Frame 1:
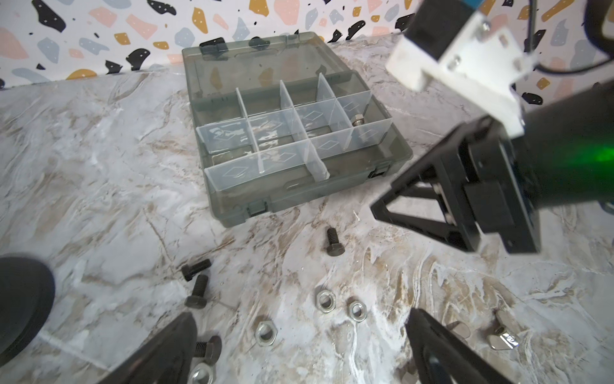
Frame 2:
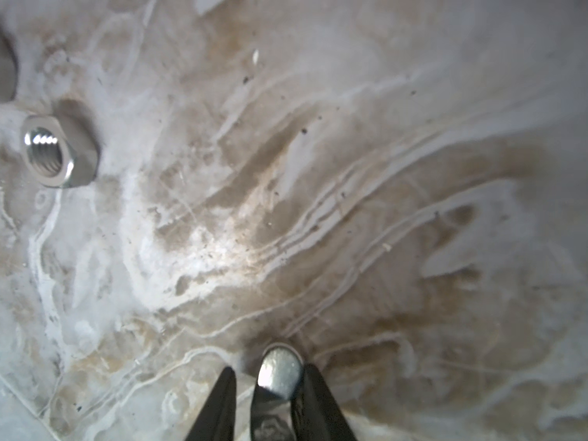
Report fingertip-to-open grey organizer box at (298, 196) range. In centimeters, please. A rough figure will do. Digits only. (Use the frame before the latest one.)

20

